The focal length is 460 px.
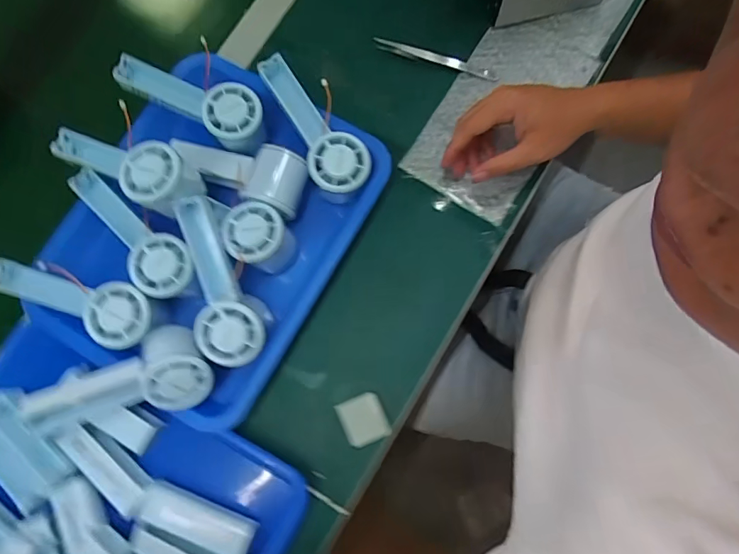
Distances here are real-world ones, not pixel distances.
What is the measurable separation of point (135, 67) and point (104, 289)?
227 millimetres

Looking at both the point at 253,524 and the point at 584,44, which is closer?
the point at 253,524

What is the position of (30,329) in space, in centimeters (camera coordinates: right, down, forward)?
(-33.7, 5.2, 45.5)

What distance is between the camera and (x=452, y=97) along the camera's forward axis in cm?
50.1

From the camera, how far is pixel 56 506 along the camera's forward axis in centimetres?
42.1

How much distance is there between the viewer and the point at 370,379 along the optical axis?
473 millimetres

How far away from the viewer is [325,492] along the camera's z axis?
1.435 feet

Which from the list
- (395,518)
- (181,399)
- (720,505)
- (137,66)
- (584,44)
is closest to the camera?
(720,505)

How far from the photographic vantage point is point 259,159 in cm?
44.1

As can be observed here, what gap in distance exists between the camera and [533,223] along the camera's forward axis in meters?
0.626

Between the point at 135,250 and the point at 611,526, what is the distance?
0.424m

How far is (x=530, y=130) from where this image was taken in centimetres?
41.3

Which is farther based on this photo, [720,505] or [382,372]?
[382,372]

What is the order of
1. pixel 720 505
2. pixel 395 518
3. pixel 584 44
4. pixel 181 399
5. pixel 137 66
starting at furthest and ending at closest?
pixel 395 518
pixel 584 44
pixel 137 66
pixel 181 399
pixel 720 505

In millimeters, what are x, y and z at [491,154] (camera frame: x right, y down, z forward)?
(128, -130, 483)

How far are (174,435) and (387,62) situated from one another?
0.453 meters

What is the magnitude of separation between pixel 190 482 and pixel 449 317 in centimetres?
30.1

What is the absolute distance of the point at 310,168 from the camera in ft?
1.437

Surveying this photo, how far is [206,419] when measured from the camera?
1.388ft

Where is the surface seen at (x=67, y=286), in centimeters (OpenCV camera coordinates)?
(-28.7, 0.9, 43.6)

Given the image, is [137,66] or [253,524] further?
[137,66]

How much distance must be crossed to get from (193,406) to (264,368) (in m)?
0.072

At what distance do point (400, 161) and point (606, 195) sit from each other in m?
0.317
